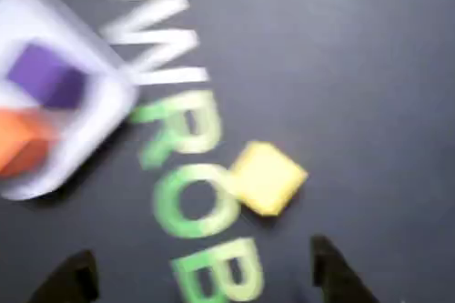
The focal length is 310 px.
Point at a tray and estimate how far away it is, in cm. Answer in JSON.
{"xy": [112, 88], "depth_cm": 18.0}
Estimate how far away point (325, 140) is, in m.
0.174
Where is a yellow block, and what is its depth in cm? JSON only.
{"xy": [266, 176], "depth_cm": 15.4}
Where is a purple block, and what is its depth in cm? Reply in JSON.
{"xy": [44, 74], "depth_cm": 16.1}
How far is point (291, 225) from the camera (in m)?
0.173
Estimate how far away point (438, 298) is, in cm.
17.0
